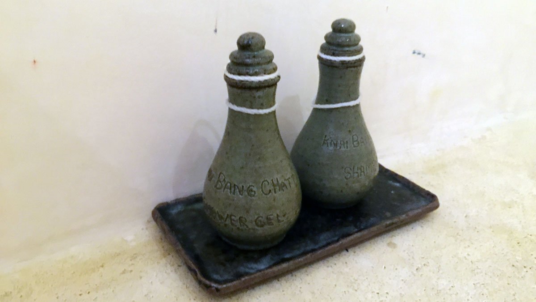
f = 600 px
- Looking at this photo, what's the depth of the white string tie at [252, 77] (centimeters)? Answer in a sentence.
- It's 48.3 cm away.
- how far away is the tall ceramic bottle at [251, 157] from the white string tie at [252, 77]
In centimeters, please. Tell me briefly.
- About 7.0 cm.
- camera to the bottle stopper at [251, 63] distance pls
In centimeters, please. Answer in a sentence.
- It's about 48.3 cm away.
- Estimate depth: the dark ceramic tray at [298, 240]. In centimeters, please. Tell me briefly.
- 55.3 cm from the camera.
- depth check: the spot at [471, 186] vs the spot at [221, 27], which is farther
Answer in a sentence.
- It's the spot at [471, 186].
